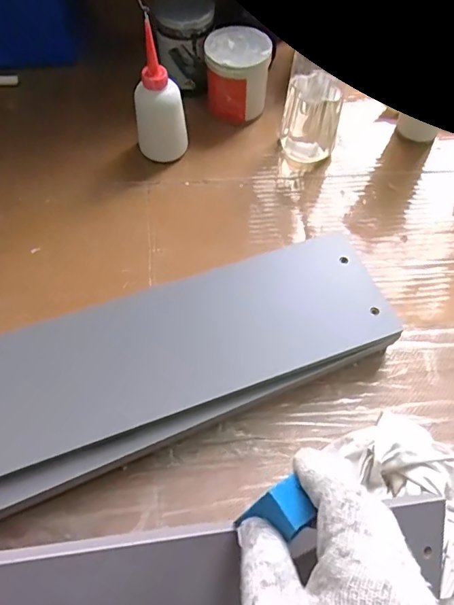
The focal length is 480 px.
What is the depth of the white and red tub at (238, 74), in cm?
63.5
